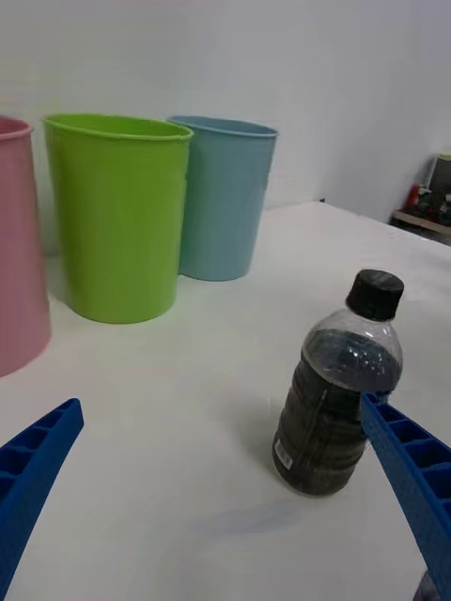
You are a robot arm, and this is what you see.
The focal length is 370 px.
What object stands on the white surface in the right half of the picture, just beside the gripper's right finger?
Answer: It is a clear plastic bottle with a black cap and a dark wrap around its lower part.
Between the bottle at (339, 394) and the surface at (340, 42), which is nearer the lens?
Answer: the bottle at (339, 394)
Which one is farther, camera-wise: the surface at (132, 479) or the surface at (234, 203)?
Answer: the surface at (234, 203)
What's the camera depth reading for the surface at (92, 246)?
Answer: 16.1 inches
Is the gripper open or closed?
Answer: The gripper is open, with its two blue fingers spread wide apart.
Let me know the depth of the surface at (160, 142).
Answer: 14.4 inches
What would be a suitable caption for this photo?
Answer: A robot gripper with blue fingers reaches over a white surface towards a black-capped bottle, with pink, green and blue bins behind.
